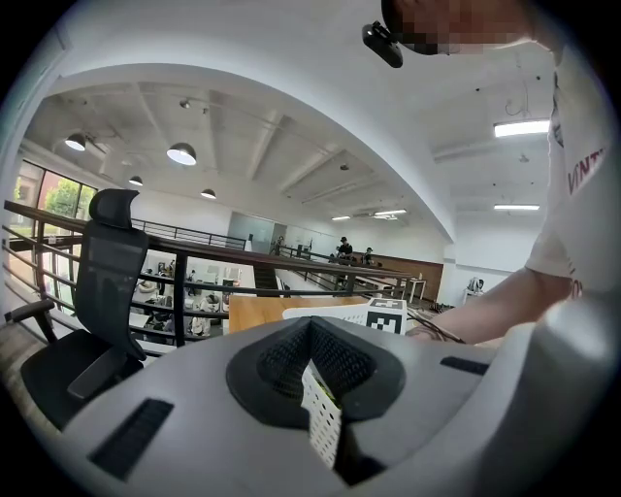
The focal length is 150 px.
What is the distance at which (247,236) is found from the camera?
21.000ft

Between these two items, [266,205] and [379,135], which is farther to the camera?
[266,205]

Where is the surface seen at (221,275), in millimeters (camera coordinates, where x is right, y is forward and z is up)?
(-3836, 5859, -1292)

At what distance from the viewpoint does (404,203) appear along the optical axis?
453.2 cm

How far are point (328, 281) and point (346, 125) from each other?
10.607ft

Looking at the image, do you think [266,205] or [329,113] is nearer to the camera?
[329,113]

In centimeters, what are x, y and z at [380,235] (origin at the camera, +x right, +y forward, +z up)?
(314.4, 596.3, 46.5)

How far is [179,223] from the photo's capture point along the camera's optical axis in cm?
486.9

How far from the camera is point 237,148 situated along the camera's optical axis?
3.84m

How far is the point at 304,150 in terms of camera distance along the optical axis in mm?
3751

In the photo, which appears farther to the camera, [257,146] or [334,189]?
[334,189]

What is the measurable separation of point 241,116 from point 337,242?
19.663ft

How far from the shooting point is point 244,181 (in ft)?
19.15

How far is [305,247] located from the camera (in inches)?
252.73

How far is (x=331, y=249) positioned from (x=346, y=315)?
21.772 ft

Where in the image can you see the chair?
(106, 282)

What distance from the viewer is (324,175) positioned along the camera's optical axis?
4546 millimetres

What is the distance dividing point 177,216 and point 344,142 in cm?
678.6
